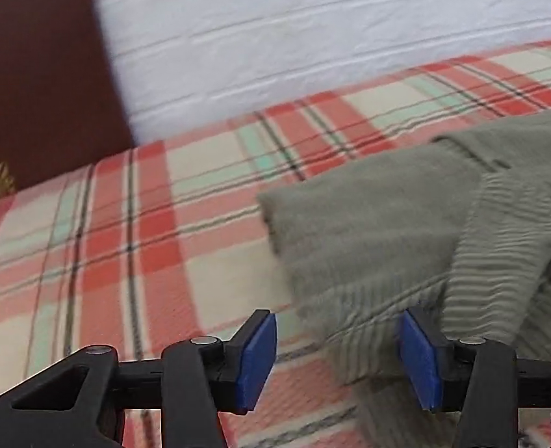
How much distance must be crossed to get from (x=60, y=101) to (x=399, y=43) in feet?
1.471

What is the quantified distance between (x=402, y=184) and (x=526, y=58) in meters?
0.414

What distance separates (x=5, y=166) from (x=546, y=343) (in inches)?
23.94

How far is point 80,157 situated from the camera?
22.50 inches

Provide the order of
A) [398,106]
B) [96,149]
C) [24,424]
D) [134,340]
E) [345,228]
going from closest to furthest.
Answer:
[24,424] → [345,228] → [134,340] → [398,106] → [96,149]

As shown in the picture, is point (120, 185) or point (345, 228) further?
point (120, 185)

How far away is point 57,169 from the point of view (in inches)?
22.45

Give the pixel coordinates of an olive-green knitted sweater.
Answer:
(484,231)

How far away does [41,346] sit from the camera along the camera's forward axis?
11.91 inches

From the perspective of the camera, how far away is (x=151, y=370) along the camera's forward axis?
99mm

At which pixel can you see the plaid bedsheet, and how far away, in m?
(62, 257), 0.394 m

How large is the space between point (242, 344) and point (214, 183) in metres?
0.339

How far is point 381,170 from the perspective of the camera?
0.280 m

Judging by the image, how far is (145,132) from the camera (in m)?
0.598

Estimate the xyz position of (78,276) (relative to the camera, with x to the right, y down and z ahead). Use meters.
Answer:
(-0.157, 0.042, 0.364)

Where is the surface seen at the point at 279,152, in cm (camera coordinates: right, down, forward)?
(0.4, -6.9, 46.7)

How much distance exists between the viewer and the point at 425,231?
0.221m

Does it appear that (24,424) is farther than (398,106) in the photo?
No

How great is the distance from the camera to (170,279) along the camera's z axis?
33.5cm
